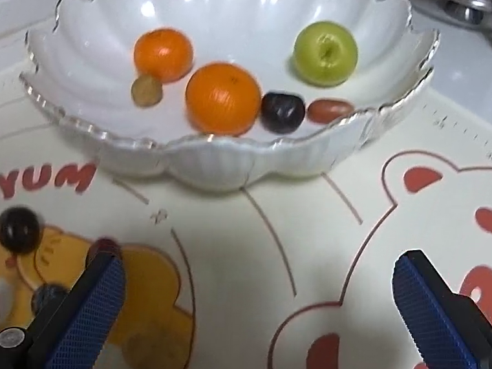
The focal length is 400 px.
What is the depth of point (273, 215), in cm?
22.2
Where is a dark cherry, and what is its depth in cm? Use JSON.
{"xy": [17, 227], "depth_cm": 18.3}
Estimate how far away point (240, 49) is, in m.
0.347
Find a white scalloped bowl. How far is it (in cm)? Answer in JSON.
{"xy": [244, 15], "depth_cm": 36.7}
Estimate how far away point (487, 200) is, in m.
0.230
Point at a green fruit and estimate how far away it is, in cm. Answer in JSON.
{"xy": [326, 50], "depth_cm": 27.7}
